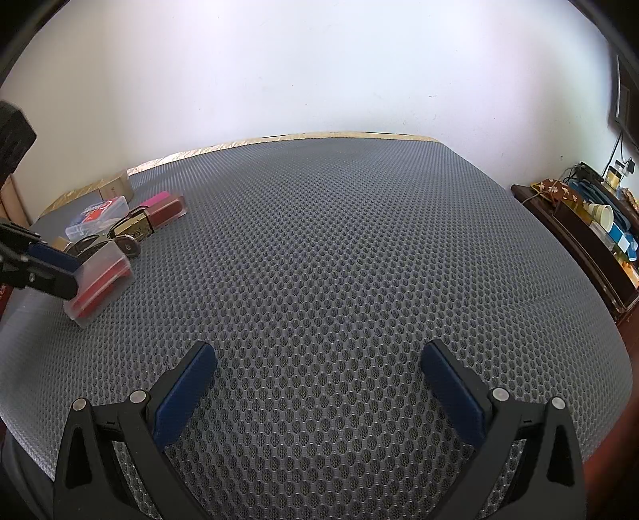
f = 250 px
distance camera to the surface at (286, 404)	0.10 m
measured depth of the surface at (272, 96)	0.41 m
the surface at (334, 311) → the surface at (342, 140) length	0.35 m
